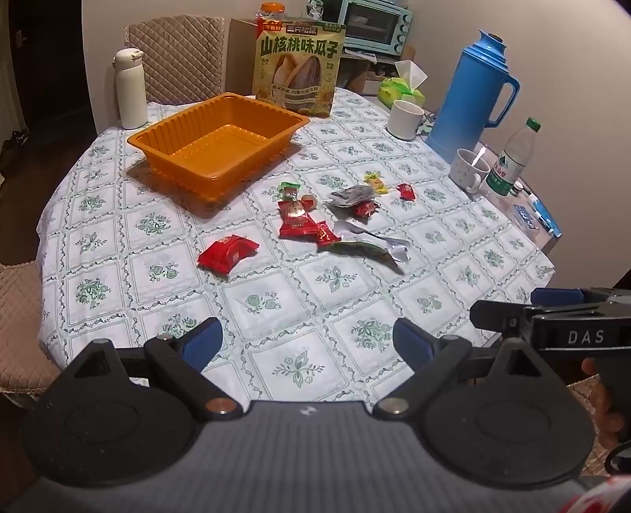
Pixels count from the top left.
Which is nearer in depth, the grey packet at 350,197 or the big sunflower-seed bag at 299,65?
the grey packet
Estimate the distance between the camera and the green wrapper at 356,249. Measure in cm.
approx. 41.5 cm
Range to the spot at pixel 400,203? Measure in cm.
approx. 50.7 cm
